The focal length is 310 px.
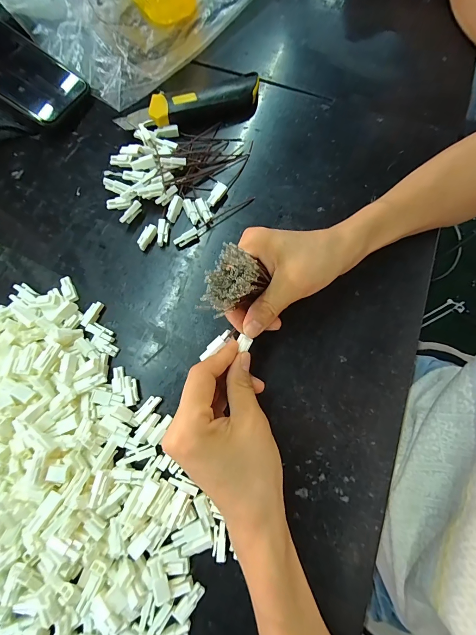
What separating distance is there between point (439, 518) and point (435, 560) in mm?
63

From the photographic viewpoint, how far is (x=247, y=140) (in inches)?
13.34

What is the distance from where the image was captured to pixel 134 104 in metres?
0.35

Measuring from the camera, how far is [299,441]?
264mm

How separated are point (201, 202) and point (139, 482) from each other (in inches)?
9.99

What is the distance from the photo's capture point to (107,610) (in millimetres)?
224

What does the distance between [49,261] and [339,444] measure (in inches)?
12.53

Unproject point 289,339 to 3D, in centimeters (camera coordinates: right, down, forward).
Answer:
(4.8, 2.0, 28.5)

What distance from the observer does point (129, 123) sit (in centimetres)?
33.4

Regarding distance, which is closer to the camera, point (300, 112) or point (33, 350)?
point (33, 350)

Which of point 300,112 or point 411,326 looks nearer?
point 411,326

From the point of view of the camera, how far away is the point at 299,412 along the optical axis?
0.27m

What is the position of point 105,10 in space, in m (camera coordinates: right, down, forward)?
(-0.159, -0.372, 0.373)

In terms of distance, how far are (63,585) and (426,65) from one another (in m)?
0.62

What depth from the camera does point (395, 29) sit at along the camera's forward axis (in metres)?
0.39

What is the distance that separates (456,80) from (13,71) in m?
0.49

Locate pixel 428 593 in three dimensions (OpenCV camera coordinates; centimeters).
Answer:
(14.2, 20.4, 23.4)

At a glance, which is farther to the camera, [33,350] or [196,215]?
[196,215]

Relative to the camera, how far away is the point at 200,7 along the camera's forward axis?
1.292 ft

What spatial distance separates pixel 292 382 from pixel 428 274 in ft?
0.56

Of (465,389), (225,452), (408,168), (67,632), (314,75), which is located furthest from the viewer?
(314,75)

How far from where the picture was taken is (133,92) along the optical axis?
34.3 centimetres

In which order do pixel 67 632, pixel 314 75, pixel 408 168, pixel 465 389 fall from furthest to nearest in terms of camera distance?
pixel 314 75, pixel 408 168, pixel 465 389, pixel 67 632
